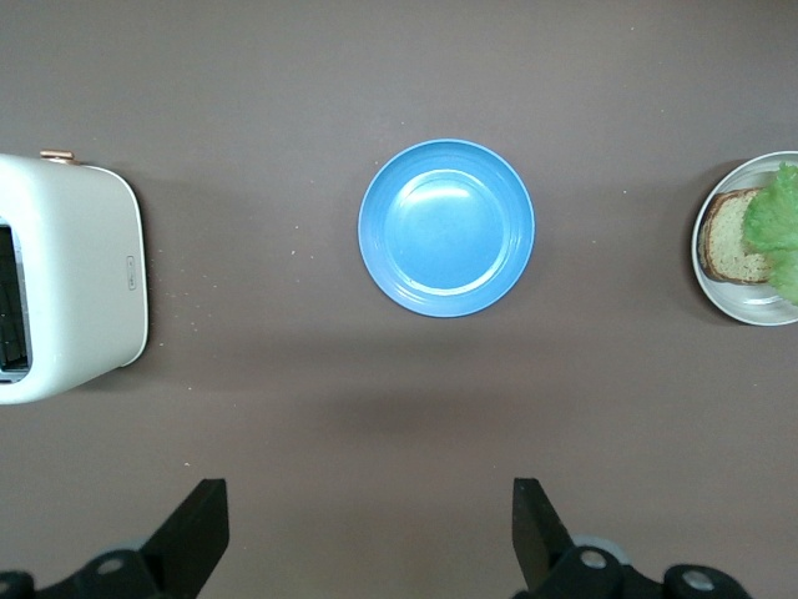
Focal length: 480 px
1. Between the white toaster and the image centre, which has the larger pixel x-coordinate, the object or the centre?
the centre
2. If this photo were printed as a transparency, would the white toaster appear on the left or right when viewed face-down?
right
